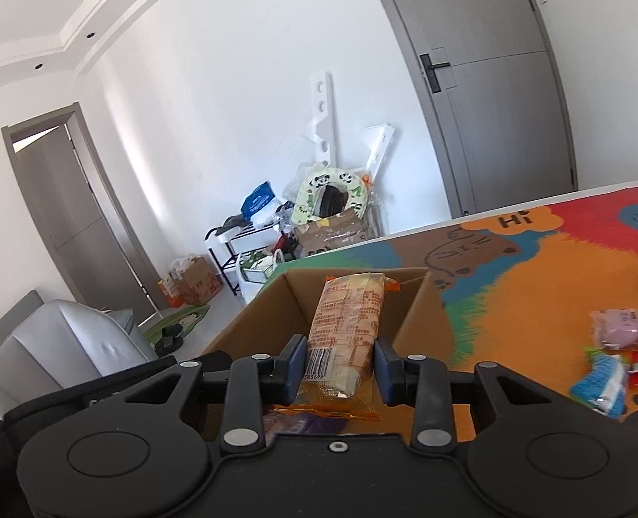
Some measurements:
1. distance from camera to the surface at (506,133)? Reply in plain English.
Along the camera's viewing axis, the surface at (506,133) is 153.1 cm out.
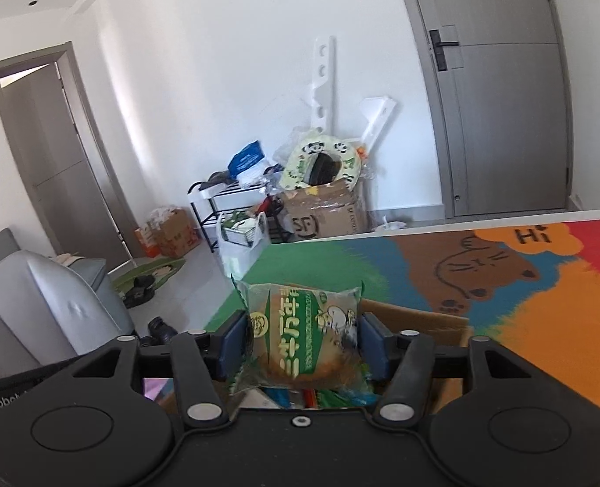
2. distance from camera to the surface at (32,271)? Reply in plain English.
Along the camera's viewing axis, the surface at (32,271) is 59.1 cm out.
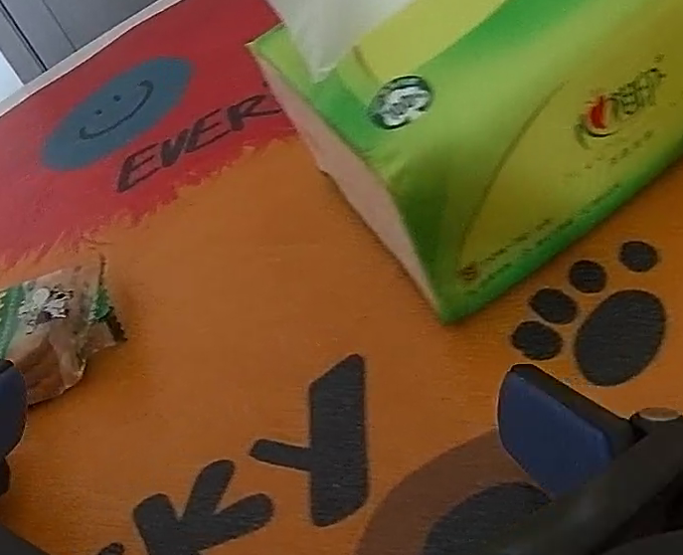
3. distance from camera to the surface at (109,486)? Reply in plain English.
Along the camera's viewing axis, the surface at (109,486) is 20.4 cm out.
